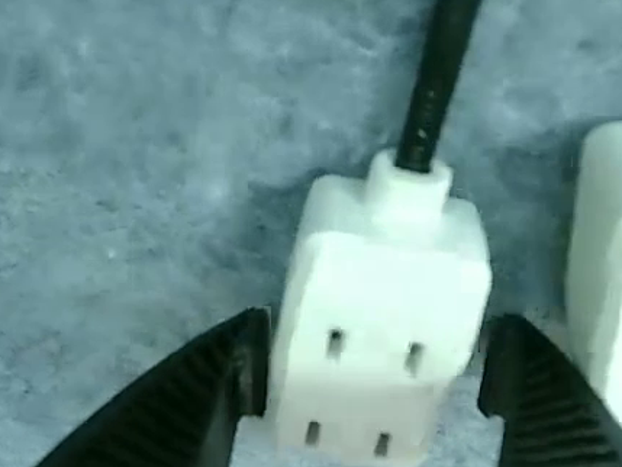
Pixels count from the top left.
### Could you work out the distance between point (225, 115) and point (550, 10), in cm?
Roughly 5.2 cm.

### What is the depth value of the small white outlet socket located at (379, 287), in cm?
That's 10.8 cm.

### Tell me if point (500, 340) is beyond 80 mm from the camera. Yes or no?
Yes

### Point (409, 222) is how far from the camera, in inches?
I'd estimate 4.2 in.

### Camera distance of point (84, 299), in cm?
Looks like 14.0 cm.

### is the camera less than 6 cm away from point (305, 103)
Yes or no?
No

